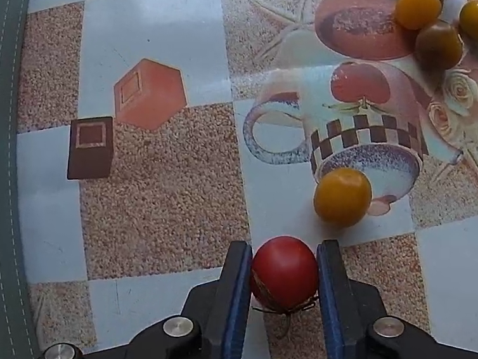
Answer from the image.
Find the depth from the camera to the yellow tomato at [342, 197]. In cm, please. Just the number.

13.5

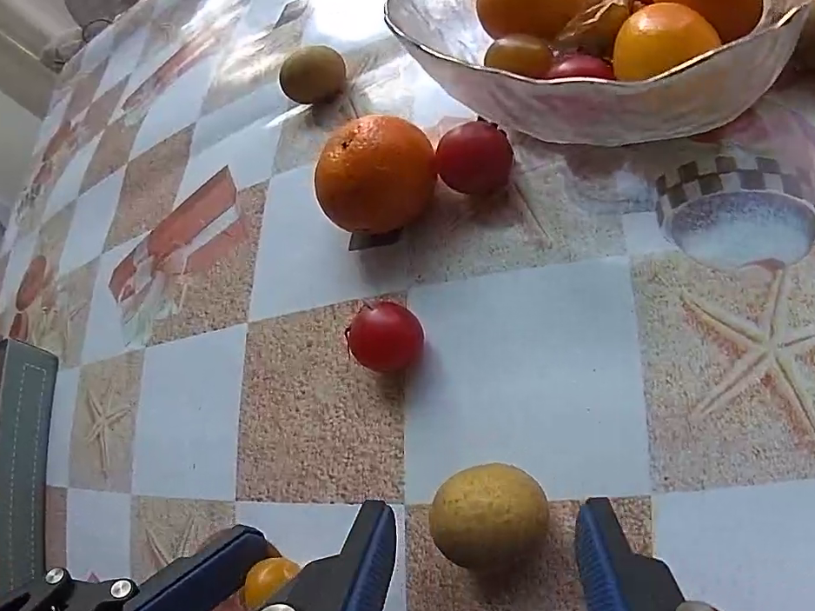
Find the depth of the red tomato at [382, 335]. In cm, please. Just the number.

14.0

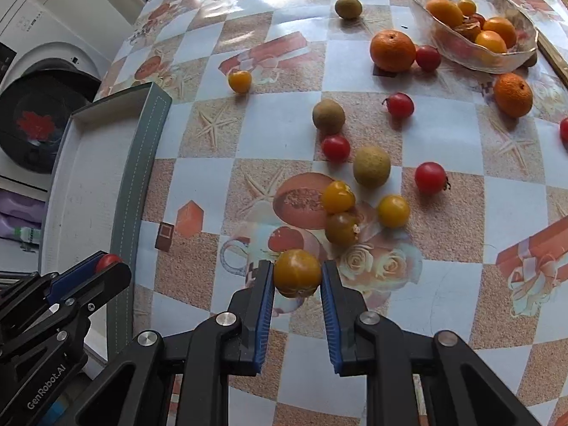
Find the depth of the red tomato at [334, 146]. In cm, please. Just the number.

17.3

